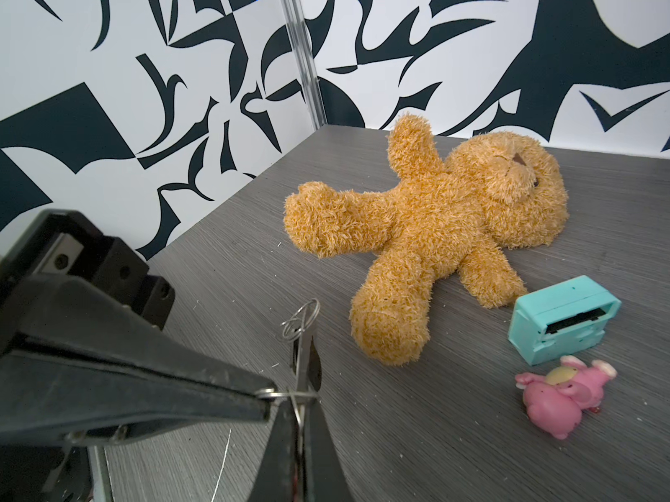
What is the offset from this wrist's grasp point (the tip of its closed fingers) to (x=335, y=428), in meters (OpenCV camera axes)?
(0.012, 0.108, 0.177)

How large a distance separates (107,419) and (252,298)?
13.33 inches

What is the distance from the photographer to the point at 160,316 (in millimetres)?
141

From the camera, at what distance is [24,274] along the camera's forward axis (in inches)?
3.51

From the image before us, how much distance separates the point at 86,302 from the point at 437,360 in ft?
0.963

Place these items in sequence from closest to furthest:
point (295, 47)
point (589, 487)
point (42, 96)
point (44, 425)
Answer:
point (44, 425)
point (589, 487)
point (42, 96)
point (295, 47)

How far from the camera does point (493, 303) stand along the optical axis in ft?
1.011

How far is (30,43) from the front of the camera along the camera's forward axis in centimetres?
38.8

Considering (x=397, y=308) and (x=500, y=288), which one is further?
(x=500, y=288)

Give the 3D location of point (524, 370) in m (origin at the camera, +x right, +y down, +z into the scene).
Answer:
(0.168, 0.101, 0.275)

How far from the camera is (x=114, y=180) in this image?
52.1cm

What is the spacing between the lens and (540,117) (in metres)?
0.508

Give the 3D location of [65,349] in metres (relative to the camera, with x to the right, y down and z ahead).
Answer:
(-0.084, 0.029, 0.078)

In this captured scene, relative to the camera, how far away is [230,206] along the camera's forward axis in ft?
1.999

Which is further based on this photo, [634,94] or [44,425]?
[634,94]

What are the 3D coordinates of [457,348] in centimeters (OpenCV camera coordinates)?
(12.0, 9.2, 30.0)

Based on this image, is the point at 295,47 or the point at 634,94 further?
the point at 295,47

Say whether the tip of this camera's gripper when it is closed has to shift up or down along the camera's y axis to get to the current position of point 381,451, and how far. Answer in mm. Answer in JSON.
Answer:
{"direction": "down", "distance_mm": 113}

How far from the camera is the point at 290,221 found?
0.276 metres

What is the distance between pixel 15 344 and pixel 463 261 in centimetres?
35.4

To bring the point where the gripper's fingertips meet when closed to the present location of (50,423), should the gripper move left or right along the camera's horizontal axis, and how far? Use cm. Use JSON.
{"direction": "left", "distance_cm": 6.5}

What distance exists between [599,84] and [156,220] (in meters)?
0.806

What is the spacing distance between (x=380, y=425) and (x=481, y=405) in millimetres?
89

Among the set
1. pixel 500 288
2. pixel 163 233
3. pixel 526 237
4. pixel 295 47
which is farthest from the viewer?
pixel 295 47

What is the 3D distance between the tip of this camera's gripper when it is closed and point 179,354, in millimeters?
43

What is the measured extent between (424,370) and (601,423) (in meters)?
0.125

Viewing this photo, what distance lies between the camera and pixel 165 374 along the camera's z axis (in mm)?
83
